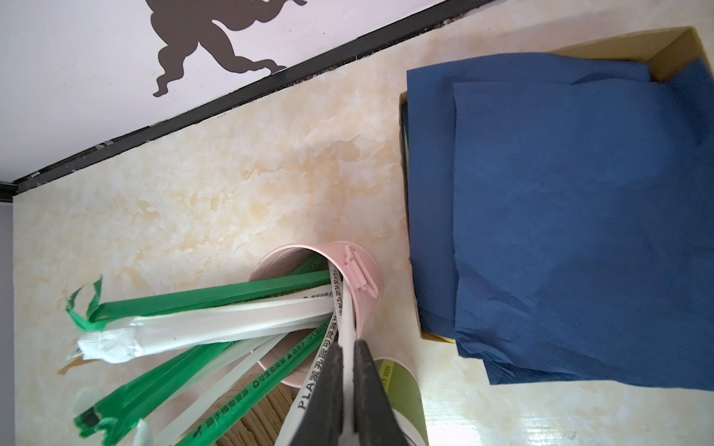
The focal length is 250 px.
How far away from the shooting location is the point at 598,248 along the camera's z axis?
17.9 cm

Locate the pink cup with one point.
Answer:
(364,270)

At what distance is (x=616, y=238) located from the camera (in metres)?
0.178

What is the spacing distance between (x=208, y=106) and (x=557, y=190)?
1.480 ft

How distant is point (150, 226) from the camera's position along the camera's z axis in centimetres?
38.4

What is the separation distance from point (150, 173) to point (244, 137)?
0.176 m

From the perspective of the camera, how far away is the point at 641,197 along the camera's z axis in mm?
181

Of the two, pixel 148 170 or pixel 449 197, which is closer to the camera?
pixel 449 197

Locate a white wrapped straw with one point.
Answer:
(346, 323)

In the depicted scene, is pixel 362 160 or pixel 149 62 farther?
pixel 149 62

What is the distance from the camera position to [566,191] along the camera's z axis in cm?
18.8

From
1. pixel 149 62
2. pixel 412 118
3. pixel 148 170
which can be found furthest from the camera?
pixel 148 170

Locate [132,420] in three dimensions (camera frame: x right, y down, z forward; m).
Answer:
(-0.106, 0.095, 0.123)

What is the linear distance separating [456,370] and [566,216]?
0.556ft

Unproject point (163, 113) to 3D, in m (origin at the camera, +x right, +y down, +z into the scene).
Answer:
(-0.298, -0.152, 0.405)

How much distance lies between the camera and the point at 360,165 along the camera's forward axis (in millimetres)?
298

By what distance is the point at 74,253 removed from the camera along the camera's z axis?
425mm

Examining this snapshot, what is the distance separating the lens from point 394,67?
0.296 meters

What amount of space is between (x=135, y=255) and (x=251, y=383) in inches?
13.72
